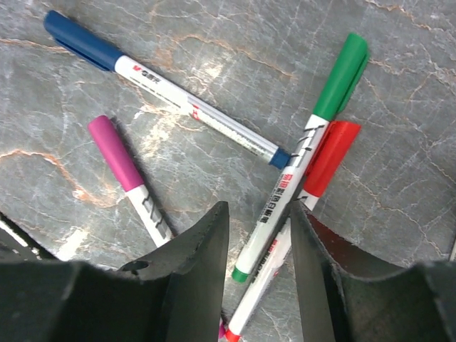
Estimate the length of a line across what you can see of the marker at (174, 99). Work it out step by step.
Physical size ~ 14.2 cm
Edges: (44, 19), (284, 166)
Size in the image = sqrt((284 - 44)**2 + (166 - 19)**2) = 281 px
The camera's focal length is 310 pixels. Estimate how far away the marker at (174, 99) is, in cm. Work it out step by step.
Distance = focal length * physical size / size in the image = 310 * 14.2 / 281 = 15.7 cm
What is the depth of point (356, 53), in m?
0.15
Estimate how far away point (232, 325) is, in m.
0.18
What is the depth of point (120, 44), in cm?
16.3
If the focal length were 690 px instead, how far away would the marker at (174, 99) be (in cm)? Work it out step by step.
Distance = focal length * physical size / size in the image = 690 * 14.2 / 281 = 34.9 cm
